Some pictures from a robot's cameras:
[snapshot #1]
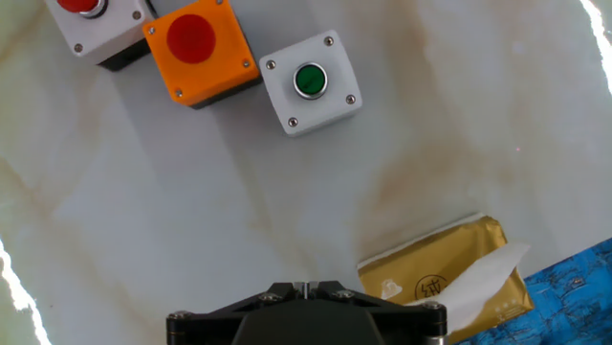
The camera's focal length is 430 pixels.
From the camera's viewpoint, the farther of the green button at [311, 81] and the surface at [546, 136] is the surface at [546, 136].
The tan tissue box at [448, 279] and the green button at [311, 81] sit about 217 millimetres from each other.
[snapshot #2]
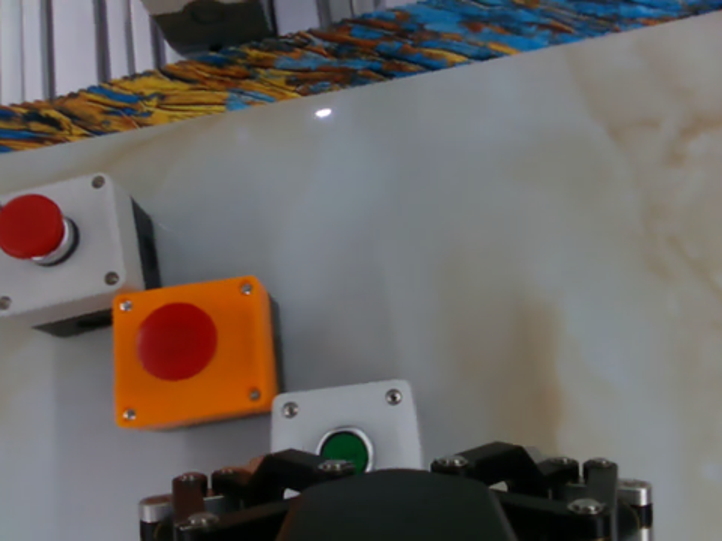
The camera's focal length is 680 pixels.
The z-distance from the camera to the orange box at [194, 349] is 349 millimetres.
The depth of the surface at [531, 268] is 433 millimetres.
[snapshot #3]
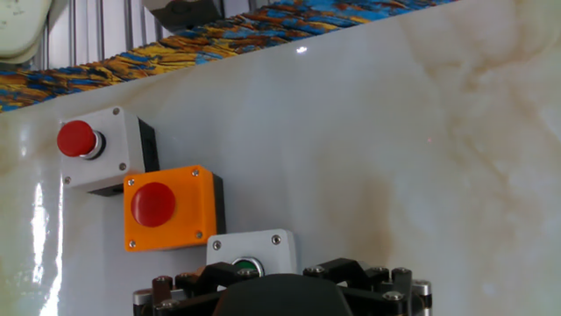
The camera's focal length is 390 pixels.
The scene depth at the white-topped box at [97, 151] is 383 millimetres.
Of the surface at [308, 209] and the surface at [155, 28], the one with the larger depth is the surface at [155, 28].
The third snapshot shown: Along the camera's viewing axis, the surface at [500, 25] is 420 millimetres out.
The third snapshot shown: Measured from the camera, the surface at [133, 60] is 492 millimetres away.
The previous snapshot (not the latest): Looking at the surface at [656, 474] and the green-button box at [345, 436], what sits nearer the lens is the green-button box at [345, 436].
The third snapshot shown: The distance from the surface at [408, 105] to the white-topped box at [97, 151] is 316 millimetres.
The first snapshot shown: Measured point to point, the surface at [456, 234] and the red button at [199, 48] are 279 millimetres apart.
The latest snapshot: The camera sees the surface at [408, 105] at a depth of 419 millimetres.
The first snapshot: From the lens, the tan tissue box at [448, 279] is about 399 millimetres away.
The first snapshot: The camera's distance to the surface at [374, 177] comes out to 443 millimetres.
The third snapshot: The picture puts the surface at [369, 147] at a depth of 416 millimetres.
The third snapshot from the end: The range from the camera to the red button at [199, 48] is 359 millimetres.
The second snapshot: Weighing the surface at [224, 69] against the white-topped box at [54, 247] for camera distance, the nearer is the white-topped box at [54, 247].
